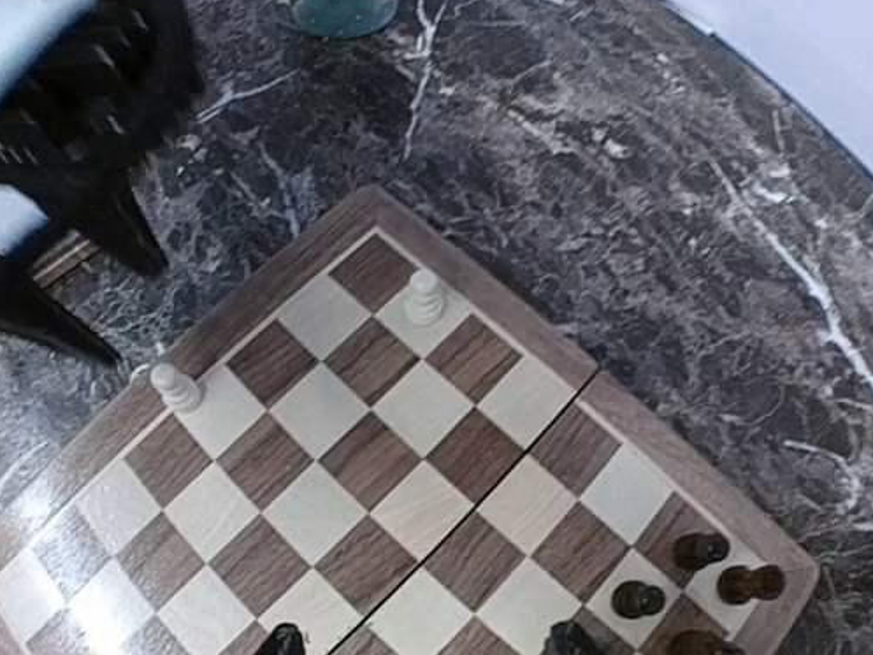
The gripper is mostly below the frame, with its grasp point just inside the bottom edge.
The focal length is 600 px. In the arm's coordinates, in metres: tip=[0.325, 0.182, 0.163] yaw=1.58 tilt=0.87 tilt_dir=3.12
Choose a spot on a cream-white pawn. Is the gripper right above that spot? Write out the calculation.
Cream-white pawn: pixel (178, 388)
Going straight down, the gripper lands at: (415, 624)
Gap right in the picture ≈ -0.095 m
Gap up in the picture ≈ 0.087 m
Picture right, in the arm's axes = (cos(yaw), sin(yaw)) = (cos(1.58), sin(1.58)) = (-0.009, 1.000)
Picture up, in the arm's axes = (-sin(yaw), cos(yaw)) = (-1.000, -0.009)
Move = gap right × picture right + gap up × picture up = -0.095 × (-0.009, 1.000) + 0.087 × (-1.000, -0.009) = (-0.086, -0.096) m
Target = tip + move = (0.325, 0.182) + (-0.086, -0.096) = (0.239, 0.086) m
Distance to move = √((-0.086)² + (-0.096)²) = 0.129 m
Lined up (within 0.02 m)? 0.129 ≥ 0.02, so no
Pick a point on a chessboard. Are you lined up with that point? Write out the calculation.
Chessboard: pixel (418, 487)
Going straight down, the gripper lands at: (415, 624)
Gap right in the picture ≈ 0.001 m
Gap up in the picture ≈ 0.054 m
Picture right, in the arm's axes = (cos(yaw), sin(yaw)) = (cos(1.58), sin(1.58)) = (-0.009, 1.000)
Picture up, in the arm's axes = (-sin(yaw), cos(yaw)) = (-1.000, -0.009)
Move = gap right × picture right + gap up × picture up = 0.001 × (-0.009, 1.000) + 0.054 × (-1.000, -0.009) = (-0.054, 0.001) m
Target = tip + move = (0.325, 0.182) + (-0.054, 0.001) = (0.271, 0.183) m
Distance to move = √((-0.054)² + 0.001²) = 0.054 m
Lined up (within 0.02 m)? 0.054 ≥ 0.02, so no
